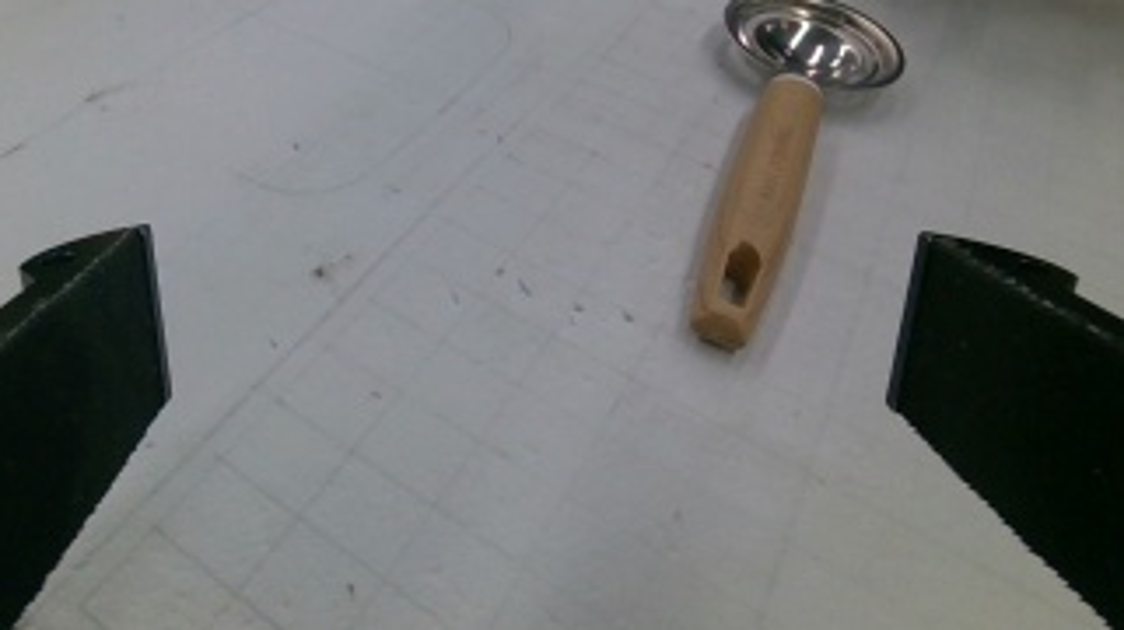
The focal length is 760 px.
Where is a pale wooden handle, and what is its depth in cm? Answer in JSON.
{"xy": [747, 229], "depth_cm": 22.4}
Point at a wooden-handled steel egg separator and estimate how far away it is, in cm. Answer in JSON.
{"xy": [821, 47], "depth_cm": 31.9}
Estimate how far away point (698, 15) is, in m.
0.347
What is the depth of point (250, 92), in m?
0.280
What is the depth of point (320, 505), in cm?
17.2
